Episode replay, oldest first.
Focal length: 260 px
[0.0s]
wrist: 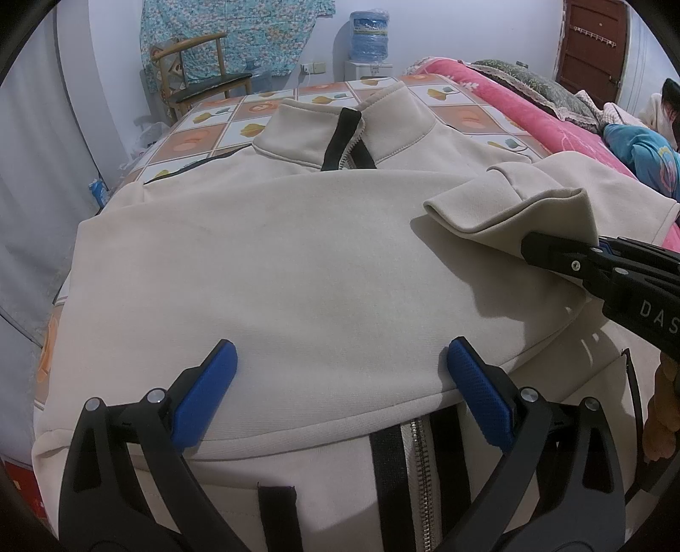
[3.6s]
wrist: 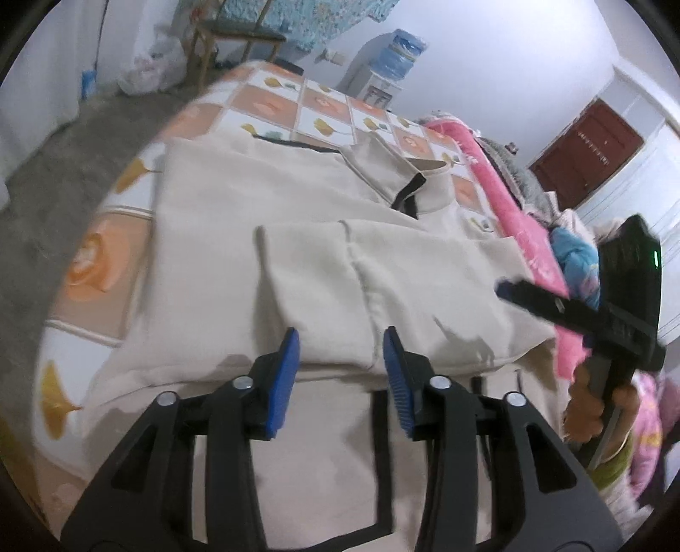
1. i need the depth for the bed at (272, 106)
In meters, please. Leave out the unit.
0.31
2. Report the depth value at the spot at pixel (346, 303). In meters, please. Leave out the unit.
0.18
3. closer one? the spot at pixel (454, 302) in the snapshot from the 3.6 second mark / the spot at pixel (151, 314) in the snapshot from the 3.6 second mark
spot at pixel (151, 314) in the snapshot from the 3.6 second mark
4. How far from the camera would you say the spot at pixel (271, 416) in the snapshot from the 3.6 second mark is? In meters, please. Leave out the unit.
0.07
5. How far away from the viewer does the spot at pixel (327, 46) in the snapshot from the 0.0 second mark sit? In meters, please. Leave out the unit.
1.31
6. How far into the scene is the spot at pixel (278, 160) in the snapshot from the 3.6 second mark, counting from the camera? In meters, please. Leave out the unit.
0.24
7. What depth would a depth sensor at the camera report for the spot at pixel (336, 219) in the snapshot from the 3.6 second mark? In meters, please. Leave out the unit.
0.23
